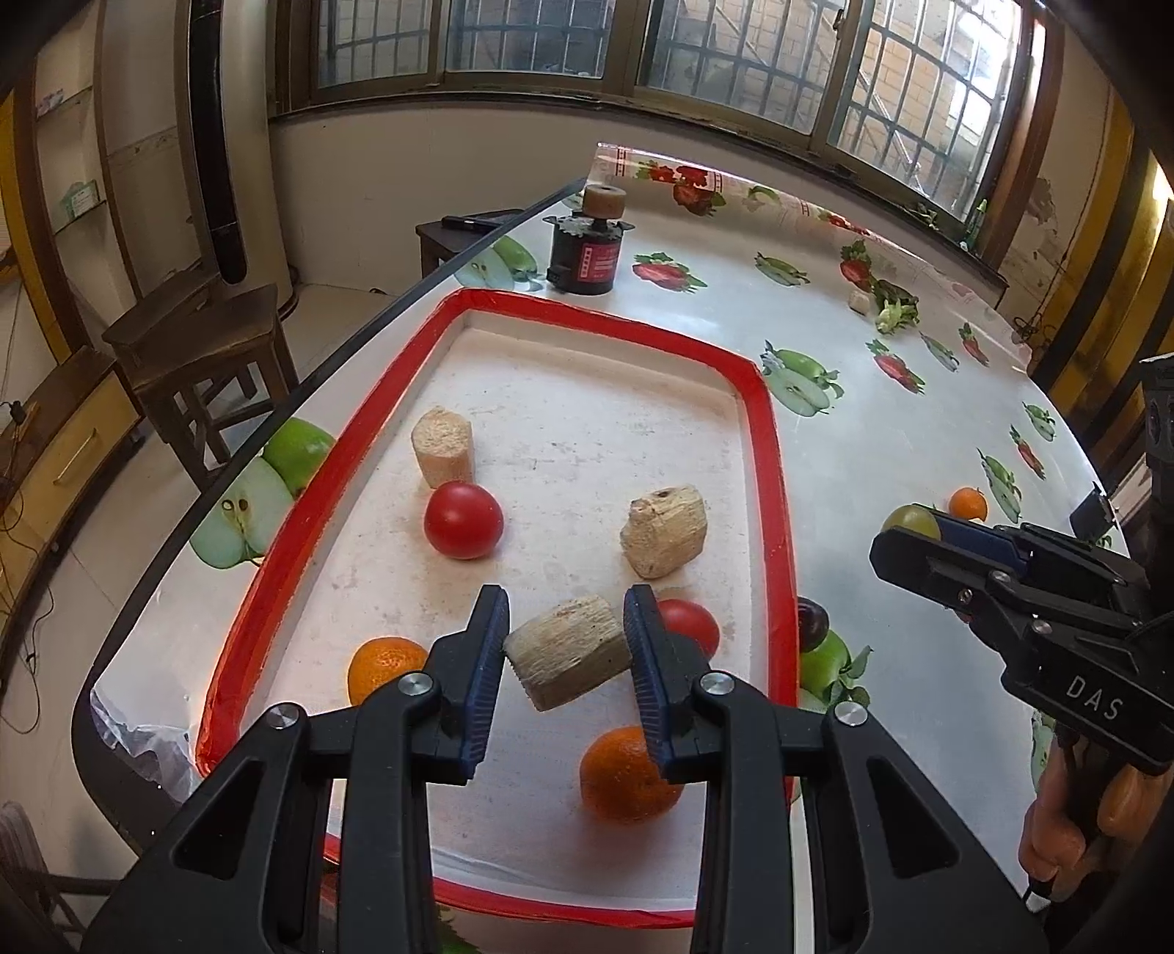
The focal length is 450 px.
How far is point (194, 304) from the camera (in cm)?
89.4
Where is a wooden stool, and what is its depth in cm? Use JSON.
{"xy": [213, 346], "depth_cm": 70.9}
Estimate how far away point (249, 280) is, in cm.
134.3
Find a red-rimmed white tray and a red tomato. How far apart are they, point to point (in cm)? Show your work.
Red-rimmed white tray: pixel (588, 412), depth ≈ 25.5 cm
Red tomato: pixel (462, 514), depth ≈ 17.3 cm
Offset in the image plane ≈ 7.5 cm
Depth offset = 25.5 - 17.3 = 8.2 cm
Total distance = √(offset in the image plane² + depth offset²) = √(7.5² + 8.2²) = 11.1 cm
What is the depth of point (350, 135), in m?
1.160
